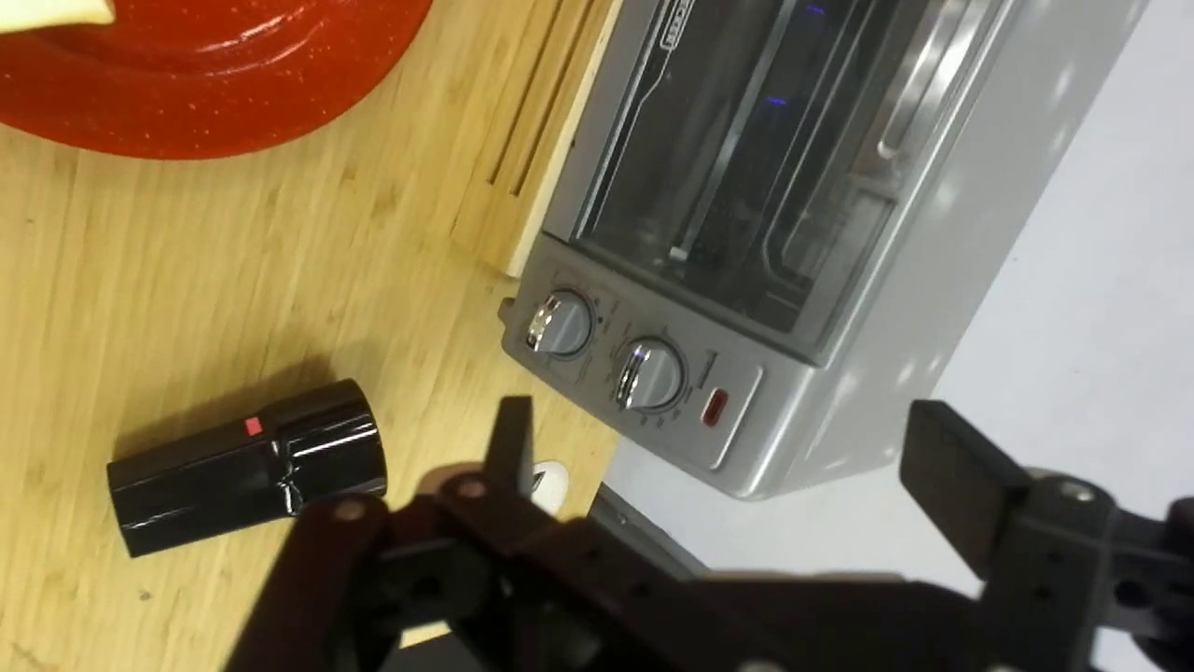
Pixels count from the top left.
What gripper opening do I need for the black cup? About 59 millimeters.
distance camera the black cup About 377 millimeters.
